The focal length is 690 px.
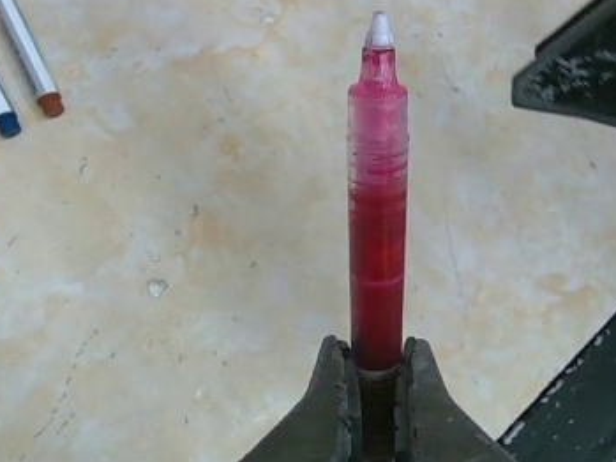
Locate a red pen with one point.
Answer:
[376, 198]

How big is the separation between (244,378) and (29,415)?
0.294 ft

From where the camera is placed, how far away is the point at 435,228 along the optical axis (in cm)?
39.4

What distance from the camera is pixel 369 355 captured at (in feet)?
0.40

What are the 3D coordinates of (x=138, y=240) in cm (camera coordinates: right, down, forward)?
(-7.6, 0.5, 32.3)

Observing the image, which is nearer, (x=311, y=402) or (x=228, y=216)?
(x=311, y=402)

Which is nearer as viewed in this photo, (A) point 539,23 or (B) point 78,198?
(B) point 78,198

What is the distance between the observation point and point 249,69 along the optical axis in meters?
0.38

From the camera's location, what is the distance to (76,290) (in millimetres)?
305

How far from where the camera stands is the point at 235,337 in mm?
324

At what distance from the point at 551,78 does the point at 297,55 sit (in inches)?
7.43

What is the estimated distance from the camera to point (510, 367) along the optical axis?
0.38 m

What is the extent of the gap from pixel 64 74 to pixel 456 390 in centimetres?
25.0

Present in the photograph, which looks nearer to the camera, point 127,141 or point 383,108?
point 383,108

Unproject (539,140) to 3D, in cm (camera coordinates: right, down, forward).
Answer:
(15.6, -6.1, 45.6)

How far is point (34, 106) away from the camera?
327mm

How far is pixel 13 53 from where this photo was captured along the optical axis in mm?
332

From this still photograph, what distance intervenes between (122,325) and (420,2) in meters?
0.29
